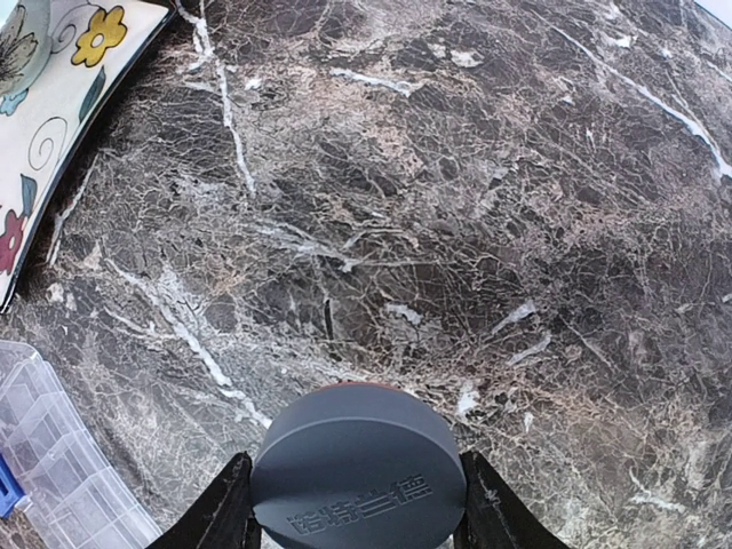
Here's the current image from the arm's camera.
Tell me the distance from the camera to the round grey cap. Use mm.

77 mm.

From where the camera sits, does the spot at pixel (647,209) lie nearer than the spot at pixel (439,421)?

No.

Which is closest to the camera between the spot at pixel (634,294) and the spot at pixel (263,454)?

The spot at pixel (263,454).

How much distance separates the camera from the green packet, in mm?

I can't find the green packet in this picture.

